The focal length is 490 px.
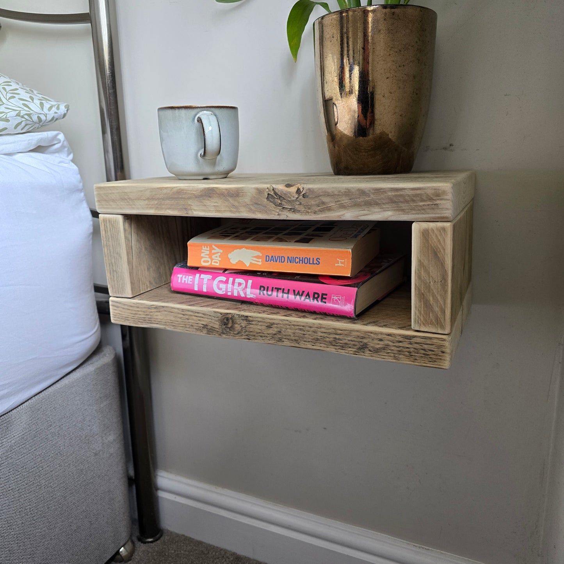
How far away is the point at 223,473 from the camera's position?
3.34 ft

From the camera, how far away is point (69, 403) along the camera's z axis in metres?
0.84

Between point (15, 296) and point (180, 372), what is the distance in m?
0.38

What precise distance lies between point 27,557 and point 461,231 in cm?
81

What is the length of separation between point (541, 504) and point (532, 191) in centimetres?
48

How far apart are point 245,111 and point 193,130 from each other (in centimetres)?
23

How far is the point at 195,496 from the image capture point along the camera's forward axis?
104 cm

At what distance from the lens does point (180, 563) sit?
993 mm

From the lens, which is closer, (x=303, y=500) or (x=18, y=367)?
(x=18, y=367)

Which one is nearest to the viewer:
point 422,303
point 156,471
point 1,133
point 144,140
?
point 422,303

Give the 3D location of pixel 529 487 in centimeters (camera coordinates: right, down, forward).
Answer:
(38, 32, 75)

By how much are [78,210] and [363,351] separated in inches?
22.5

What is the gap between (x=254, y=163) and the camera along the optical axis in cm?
82

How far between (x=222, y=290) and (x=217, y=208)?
0.11 meters

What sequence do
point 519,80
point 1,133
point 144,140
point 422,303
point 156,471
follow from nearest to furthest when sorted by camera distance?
1. point 422,303
2. point 519,80
3. point 1,133
4. point 144,140
5. point 156,471

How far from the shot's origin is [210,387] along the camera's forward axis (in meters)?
0.98

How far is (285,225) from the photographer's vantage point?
0.68 metres

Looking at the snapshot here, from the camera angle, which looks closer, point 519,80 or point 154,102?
point 519,80

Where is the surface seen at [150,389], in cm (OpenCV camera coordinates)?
(-28, 23, 103)

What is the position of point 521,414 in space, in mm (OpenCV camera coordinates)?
(359, 198, 727)

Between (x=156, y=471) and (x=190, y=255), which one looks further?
(x=156, y=471)

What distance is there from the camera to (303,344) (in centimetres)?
55

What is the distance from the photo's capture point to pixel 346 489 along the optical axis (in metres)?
0.89
